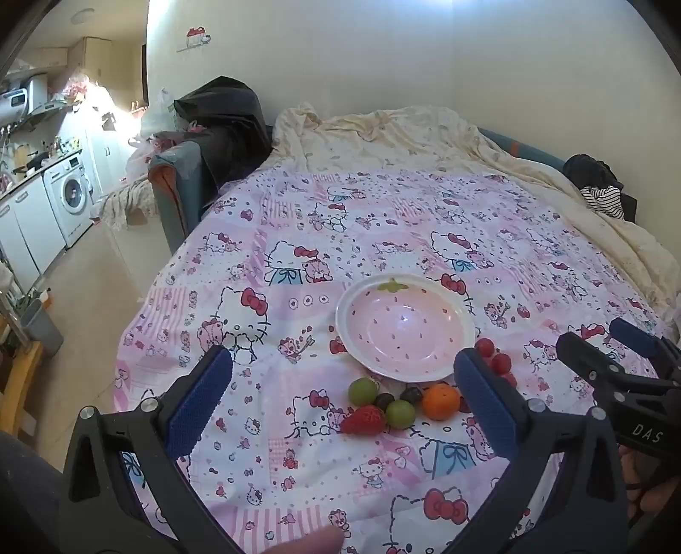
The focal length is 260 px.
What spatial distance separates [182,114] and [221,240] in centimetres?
88.4

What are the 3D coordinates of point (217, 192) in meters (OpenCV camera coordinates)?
(-0.310, -0.200, 0.579)

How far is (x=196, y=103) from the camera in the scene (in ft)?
2.879

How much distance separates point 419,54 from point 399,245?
1613 mm

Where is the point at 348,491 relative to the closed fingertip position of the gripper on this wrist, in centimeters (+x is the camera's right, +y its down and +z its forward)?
(0.5, 15.4, 3.9)

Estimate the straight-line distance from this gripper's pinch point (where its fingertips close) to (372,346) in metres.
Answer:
0.223

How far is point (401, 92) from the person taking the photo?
1.382 m

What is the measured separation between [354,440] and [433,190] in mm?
716

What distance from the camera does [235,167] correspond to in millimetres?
980

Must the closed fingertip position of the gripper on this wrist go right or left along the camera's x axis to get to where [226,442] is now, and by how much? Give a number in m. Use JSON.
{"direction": "left", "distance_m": 0.116}

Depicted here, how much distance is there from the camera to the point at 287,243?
49.1 cm

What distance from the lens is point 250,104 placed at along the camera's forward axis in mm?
1026

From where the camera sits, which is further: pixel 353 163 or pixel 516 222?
pixel 353 163

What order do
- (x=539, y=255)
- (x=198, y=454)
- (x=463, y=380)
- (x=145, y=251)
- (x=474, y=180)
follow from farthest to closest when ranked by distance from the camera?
1. (x=474, y=180)
2. (x=145, y=251)
3. (x=539, y=255)
4. (x=198, y=454)
5. (x=463, y=380)

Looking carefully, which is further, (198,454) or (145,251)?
(145,251)

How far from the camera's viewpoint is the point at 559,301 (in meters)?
0.369

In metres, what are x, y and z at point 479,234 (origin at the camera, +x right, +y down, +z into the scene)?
(0.328, -0.093, 0.560)

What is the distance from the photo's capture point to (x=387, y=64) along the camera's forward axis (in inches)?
49.73

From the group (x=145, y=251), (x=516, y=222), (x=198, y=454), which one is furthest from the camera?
(x=145, y=251)

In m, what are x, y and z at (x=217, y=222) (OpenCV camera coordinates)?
(-0.242, -0.099, 0.462)

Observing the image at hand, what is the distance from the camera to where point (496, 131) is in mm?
1203

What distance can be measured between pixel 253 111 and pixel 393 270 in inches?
43.07

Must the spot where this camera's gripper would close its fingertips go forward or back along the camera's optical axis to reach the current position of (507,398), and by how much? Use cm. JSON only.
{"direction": "back", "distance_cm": 6.4}

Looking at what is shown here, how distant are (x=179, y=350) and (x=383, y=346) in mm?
275

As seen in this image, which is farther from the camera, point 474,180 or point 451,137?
point 451,137

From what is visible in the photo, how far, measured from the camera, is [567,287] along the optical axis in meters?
0.395

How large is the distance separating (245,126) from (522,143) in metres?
1.375
